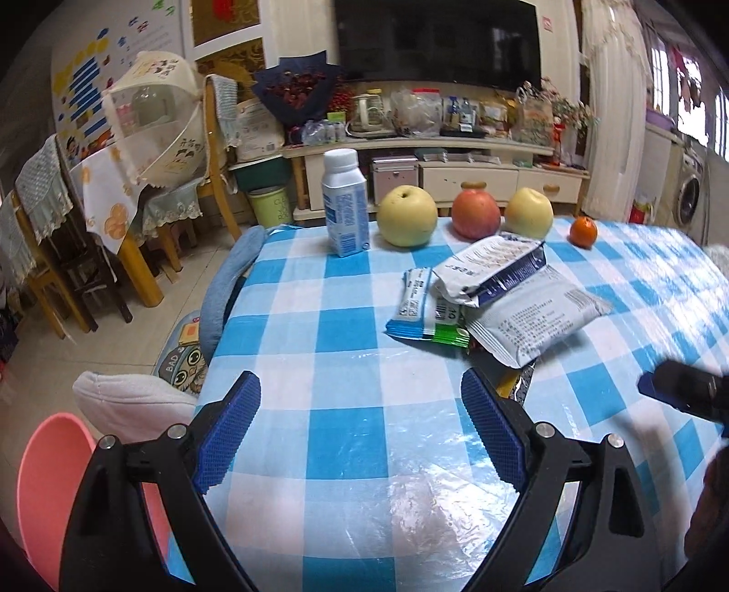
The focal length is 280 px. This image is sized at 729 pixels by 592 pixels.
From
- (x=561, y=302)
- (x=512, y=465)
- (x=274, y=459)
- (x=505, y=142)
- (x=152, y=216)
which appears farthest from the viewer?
(x=505, y=142)

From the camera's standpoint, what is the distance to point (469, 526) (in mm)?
120

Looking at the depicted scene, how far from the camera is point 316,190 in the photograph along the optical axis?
50.26 inches

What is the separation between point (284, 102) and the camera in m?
1.02

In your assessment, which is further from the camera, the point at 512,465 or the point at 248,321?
the point at 248,321

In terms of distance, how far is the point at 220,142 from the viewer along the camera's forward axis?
3.286 ft

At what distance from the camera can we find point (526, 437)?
64mm

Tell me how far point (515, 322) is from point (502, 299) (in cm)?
3.1

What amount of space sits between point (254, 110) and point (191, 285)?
0.95 meters

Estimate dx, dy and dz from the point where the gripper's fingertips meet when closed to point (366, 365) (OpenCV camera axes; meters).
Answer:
(0.005, 0.023, 0.098)

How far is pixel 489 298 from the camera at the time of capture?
0.695 ft

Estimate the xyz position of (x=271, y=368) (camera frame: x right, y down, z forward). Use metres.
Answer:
(-0.078, 0.062, 0.233)

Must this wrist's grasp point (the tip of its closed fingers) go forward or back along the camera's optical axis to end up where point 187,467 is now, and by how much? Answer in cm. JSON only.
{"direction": "back", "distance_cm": 7.5}

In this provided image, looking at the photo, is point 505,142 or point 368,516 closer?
point 368,516

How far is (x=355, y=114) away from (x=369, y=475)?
1415 millimetres

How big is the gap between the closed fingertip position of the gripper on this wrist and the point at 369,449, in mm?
82

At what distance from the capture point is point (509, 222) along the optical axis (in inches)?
14.42

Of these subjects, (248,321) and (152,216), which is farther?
(152,216)

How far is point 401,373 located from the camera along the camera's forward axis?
0.723 ft

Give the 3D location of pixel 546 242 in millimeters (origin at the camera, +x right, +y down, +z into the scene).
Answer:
(290, -85, 360)

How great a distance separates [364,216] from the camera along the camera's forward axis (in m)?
0.34

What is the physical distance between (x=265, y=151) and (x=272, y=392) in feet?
4.46

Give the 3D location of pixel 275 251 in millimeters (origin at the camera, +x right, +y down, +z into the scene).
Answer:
(-125, -68, 395)

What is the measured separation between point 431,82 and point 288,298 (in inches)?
60.21

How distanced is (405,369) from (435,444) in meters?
0.07

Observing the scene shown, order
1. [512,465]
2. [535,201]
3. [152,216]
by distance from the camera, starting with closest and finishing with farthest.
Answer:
[512,465] < [535,201] < [152,216]

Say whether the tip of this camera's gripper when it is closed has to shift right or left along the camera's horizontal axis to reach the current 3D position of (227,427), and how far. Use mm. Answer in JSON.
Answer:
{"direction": "left", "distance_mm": 45}
